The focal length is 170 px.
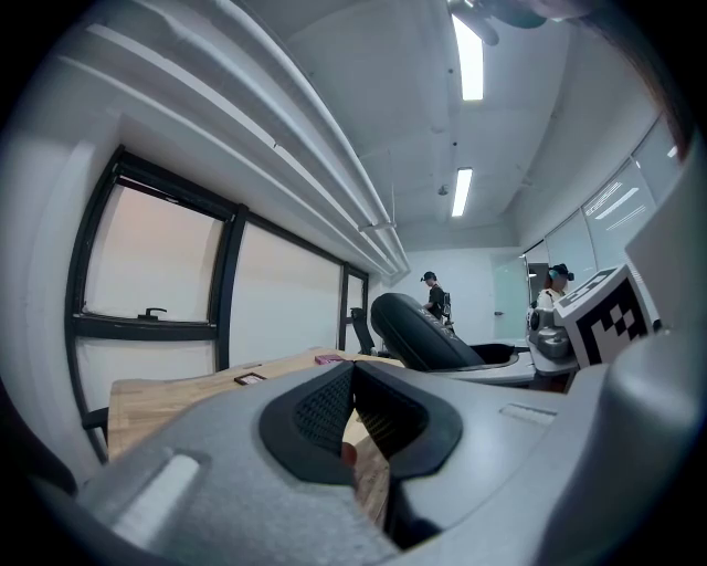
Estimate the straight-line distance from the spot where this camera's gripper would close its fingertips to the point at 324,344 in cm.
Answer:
223.6

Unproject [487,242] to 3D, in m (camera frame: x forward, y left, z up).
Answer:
(3.414, -3.316, 0.963)

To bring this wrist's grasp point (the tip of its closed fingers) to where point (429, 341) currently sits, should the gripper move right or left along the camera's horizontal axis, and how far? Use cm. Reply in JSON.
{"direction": "right", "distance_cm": 6.1}

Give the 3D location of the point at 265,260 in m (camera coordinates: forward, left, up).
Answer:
(1.377, 0.778, 0.189)

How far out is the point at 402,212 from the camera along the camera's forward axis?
3821 mm

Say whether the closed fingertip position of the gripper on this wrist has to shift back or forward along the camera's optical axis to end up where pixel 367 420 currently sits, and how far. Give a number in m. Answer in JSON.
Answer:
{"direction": "back", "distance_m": 0.024}

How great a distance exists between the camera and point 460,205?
249.9cm

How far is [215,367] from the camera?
2.909ft

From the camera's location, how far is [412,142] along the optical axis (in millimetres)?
1807

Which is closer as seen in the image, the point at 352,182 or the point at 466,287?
the point at 352,182

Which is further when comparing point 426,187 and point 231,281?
point 426,187

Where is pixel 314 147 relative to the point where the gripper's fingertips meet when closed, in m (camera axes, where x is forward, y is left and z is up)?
(0.752, 0.251, 0.891)

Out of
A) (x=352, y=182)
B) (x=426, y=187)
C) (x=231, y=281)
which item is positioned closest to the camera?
(x=231, y=281)

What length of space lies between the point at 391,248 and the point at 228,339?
246.1 cm

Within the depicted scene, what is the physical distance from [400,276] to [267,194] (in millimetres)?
3736

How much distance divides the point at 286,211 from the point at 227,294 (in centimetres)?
75.2

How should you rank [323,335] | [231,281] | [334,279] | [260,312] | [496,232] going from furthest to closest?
1. [496,232]
2. [334,279]
3. [323,335]
4. [260,312]
5. [231,281]

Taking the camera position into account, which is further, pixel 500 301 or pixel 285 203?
pixel 500 301

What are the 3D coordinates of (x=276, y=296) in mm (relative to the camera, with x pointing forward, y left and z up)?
(1478, 717, -143)

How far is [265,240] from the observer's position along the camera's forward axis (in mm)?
1370

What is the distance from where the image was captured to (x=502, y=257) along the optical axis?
320.7 cm

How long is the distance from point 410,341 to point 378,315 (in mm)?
48

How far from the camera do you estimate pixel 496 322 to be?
3004mm

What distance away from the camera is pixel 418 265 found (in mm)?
4086

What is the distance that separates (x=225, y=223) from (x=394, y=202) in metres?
3.34

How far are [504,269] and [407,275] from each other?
240.9 cm

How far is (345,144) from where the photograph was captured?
2.720ft
